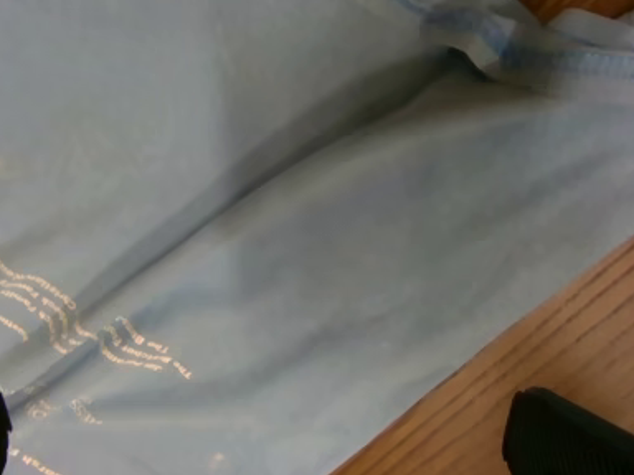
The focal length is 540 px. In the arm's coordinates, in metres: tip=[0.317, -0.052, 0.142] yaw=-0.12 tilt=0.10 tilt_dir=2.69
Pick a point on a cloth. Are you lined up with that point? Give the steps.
Cloth: at (179, 172)
Where the gripper would land: (291, 166)
Error right in the picture ≈ -0.050 m
Error up in the picture ≈ -0.004 m
Picture right, in the arm's axes = (cos(yaw), sin(yaw)) = (cos(-0.12), sin(-0.12)) = (0.993, -0.120)
Picture up, in the arm's axes = (-sin(yaw), cos(yaw)) = (0.120, 0.993)
Move = error right × picture right + error up × picture up = -0.050 × (0.993, -0.120) + (-0.004) × (0.120, 0.993) = (-0.050, 0.002) m
Target = tip + move = (0.317, -0.052) + (-0.050, 0.002) = (0.267, -0.050) m
Length of the move = √((-0.050)² + 0.002²) = 0.050 m
Lined up (within 0.02 m)? 0.050 ≥ 0.02, so no
